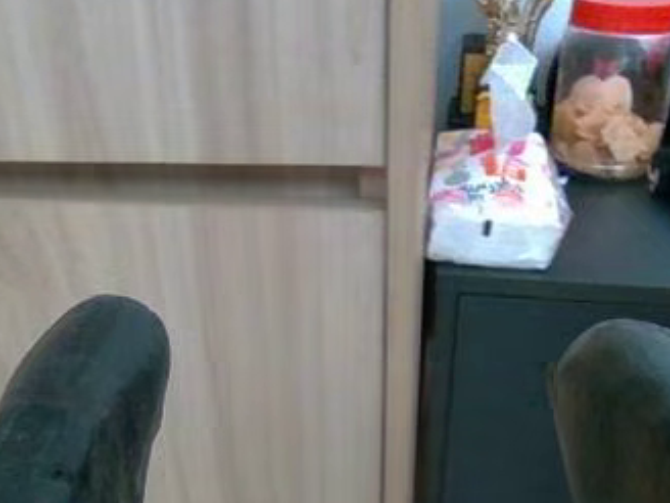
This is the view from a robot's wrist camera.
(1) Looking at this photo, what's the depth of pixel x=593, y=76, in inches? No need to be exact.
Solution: Around 30 inches
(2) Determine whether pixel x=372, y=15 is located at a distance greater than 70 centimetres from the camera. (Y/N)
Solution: N
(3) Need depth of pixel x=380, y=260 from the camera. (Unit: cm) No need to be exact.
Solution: Around 45 centimetres
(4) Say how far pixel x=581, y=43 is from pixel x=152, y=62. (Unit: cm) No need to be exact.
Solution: Around 47 centimetres
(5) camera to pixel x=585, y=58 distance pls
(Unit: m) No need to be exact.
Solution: Around 0.76 metres
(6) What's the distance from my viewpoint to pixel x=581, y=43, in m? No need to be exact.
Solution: Around 0.76 metres
